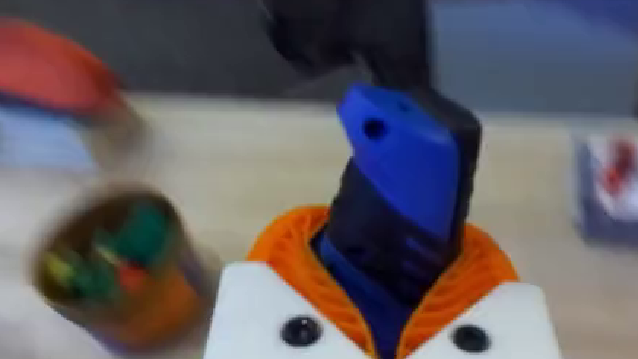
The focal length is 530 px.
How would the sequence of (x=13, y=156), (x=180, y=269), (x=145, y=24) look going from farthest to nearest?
(x=145, y=24)
(x=13, y=156)
(x=180, y=269)

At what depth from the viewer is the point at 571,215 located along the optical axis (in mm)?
596

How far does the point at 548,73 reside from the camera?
4.935 ft

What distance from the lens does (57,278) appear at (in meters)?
0.527

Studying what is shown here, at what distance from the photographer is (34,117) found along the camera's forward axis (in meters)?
0.764

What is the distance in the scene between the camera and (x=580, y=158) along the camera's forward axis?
2.095 feet

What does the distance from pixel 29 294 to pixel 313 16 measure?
1304mm

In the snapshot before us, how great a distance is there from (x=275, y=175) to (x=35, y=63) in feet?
1.117

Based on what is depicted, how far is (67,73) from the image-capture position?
0.718 m

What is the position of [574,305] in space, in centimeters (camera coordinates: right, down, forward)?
(25.8, 12.8, 51.4)

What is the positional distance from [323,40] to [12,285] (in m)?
1.292

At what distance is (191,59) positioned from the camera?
2.704 m

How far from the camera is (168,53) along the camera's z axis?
9.084 ft

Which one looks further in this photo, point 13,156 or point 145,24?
point 145,24

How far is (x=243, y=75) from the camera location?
8.315ft

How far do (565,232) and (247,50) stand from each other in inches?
90.95

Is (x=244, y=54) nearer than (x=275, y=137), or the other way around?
(x=275, y=137)

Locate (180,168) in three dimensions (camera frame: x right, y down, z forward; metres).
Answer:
(-0.190, -0.015, 0.765)

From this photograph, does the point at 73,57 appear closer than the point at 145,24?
Yes

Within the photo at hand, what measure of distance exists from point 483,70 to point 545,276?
110.2 centimetres

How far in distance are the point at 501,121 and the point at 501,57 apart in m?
0.864

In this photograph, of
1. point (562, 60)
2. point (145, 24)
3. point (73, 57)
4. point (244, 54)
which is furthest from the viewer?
point (145, 24)

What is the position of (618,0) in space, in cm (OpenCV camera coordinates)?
(81.5, -49.0, 138.5)
